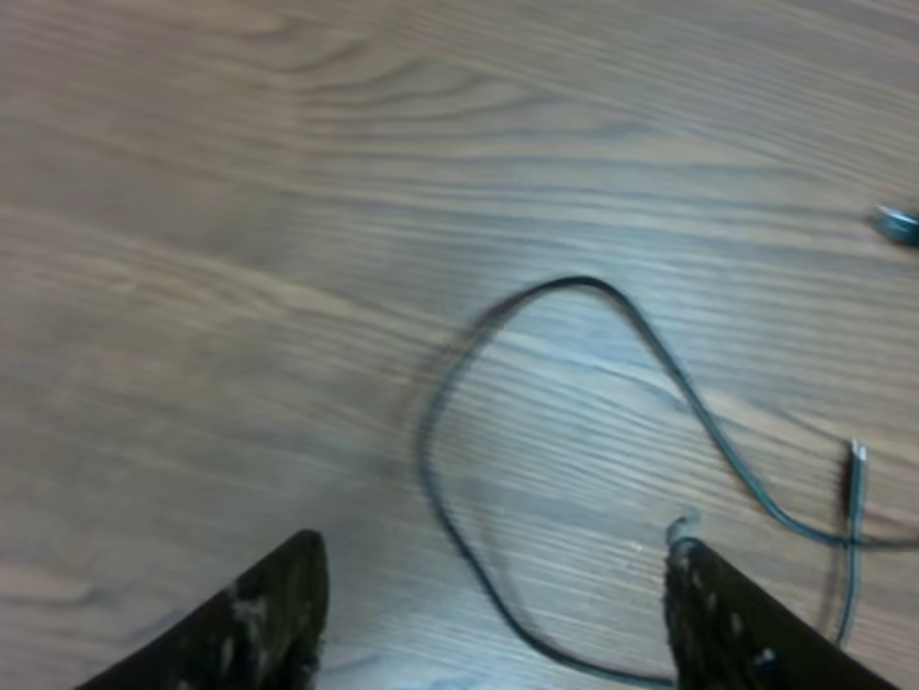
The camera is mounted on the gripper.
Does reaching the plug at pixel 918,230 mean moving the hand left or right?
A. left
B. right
B
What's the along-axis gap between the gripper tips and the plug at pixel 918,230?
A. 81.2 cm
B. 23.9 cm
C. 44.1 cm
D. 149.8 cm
B
